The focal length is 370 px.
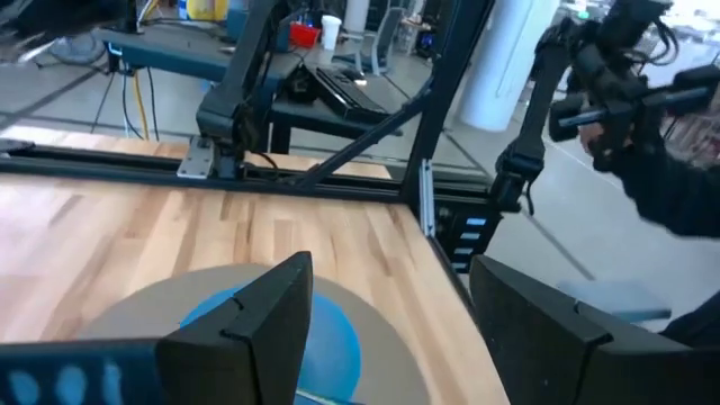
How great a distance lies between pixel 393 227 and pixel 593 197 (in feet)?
11.392

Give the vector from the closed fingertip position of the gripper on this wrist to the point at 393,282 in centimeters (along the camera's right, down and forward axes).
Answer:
(3.5, 9.7, 44.0)

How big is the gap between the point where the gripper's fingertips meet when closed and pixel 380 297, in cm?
42.1

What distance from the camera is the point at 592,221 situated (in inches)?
117.18

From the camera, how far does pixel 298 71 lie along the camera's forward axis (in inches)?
42.17

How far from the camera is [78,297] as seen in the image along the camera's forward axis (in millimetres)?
412

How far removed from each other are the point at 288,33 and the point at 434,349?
1008 millimetres

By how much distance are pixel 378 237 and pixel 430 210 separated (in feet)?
0.424

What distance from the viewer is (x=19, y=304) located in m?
0.390

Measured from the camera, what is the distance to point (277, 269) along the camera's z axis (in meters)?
0.092

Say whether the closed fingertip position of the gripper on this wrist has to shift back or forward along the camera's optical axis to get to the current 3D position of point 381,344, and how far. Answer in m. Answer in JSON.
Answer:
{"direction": "forward", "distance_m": 0.334}

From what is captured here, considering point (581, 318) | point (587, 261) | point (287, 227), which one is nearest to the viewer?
point (581, 318)

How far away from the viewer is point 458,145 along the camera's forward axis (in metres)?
3.539

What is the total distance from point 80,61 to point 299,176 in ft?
13.197

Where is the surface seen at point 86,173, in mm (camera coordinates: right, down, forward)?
(-462, -53, 601)

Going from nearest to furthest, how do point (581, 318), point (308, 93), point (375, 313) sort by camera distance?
1. point (581, 318)
2. point (375, 313)
3. point (308, 93)

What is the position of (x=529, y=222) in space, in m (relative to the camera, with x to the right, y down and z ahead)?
(1.238, 0.122, 2.708)

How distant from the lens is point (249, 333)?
0.061 metres

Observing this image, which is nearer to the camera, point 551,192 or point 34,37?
point 34,37

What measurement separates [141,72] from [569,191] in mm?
3491

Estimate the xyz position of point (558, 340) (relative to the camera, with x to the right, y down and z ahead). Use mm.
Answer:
(36, 25, 67)

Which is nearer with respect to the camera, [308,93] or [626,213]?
[308,93]

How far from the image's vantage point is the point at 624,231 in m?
2.950

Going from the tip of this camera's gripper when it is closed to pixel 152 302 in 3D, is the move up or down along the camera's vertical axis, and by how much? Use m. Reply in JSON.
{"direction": "down", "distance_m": 0.094}

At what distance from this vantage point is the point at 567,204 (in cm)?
316.2

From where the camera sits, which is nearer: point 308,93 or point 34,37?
point 34,37

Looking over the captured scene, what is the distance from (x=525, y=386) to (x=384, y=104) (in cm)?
104.2
